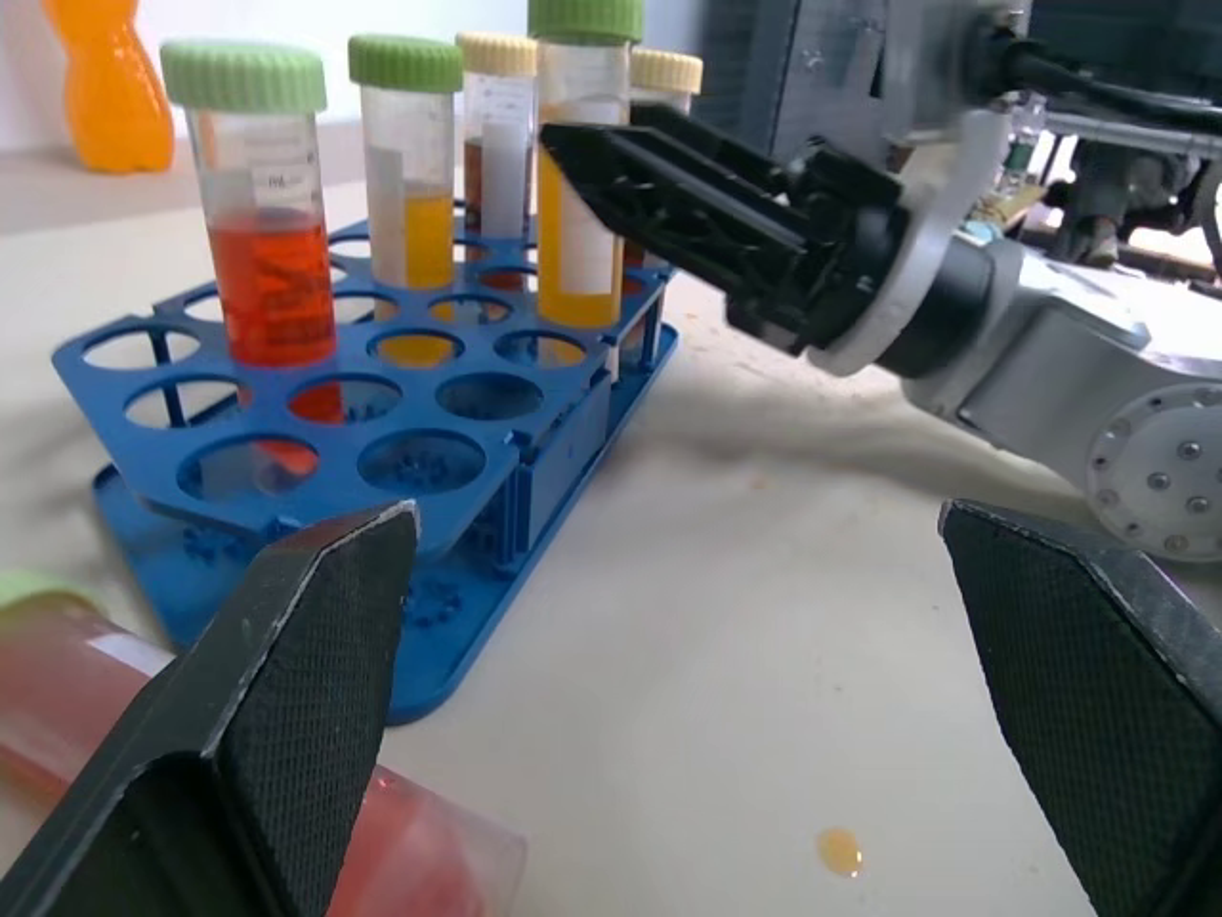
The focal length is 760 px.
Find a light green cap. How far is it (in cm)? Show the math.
Position in the image: (235, 77)
Opposite edges: (241, 111), (245, 44)
Apparent size = sqrt((245 - 241)^2 + (111 - 44)^2) = 67 px
Real size: about 1.5 cm
Depth = focal length * real size / apparent size = 760 * 1.5 / 67 = 17.0 cm
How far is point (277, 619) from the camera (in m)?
0.065
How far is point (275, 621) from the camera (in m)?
0.065
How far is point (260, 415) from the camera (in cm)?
18.0
